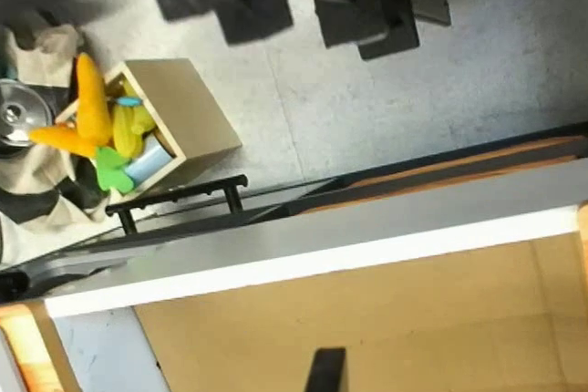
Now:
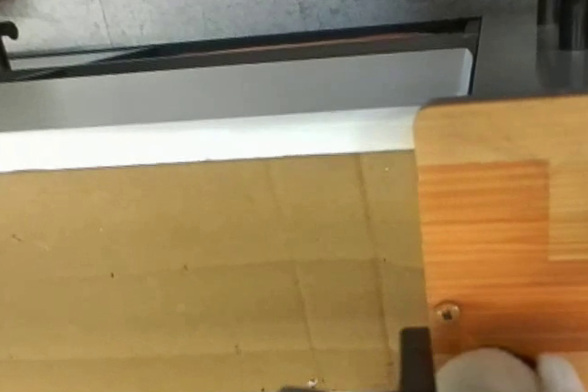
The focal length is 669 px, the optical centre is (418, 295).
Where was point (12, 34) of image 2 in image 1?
[244, 183]
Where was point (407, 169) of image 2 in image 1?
[571, 244]
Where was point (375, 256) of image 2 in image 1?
[548, 311]
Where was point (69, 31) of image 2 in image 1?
[272, 173]
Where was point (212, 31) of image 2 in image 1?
[381, 158]
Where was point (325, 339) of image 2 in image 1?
[514, 377]
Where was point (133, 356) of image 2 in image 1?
out of view
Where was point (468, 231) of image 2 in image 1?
out of view
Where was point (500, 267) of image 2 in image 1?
out of view
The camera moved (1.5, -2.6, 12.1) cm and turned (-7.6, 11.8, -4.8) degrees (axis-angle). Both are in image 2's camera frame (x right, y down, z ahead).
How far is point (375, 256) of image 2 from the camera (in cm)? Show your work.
Match in image 1: (548, 311)
Lens distortion: small
Corrected for the turn = (548, 311) rotated by (7.6, -11.8, 4.8) degrees = (411, 227)
Parallax in x = 411 − 375 = 36 px
Pixels from centre = 411 − 418 = -7 px
Depth = (focal length × move right − pixels from centre × move ahead) ÷ parallax = (669 × 1.5 − (-7) × 12.1) ÷ 36 = (1003.5 − (-84.7)) ÷ 36 = 1088.2 ÷ 36 = 30.2 cm
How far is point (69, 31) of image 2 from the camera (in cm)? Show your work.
Match in image 1: (272, 173)
Lens distortion: small
Corrected for the turn = (272, 173) rotated by (7.6, -11.8, 4.8) degrees = (126, 47)
Parallax in x = 126 − 69 = 57 px
Pixels from centre = 126 − 418 = -292 px
Depth = (focal length × move right − pixels from centre × move ahead) ÷ parallax = (669 × 1.5 − (-292) × 12.1) ÷ 57 = (1003.5 − (-3533.2)) ÷ 57 = 4536.7 ÷ 57 = 79.6 cm
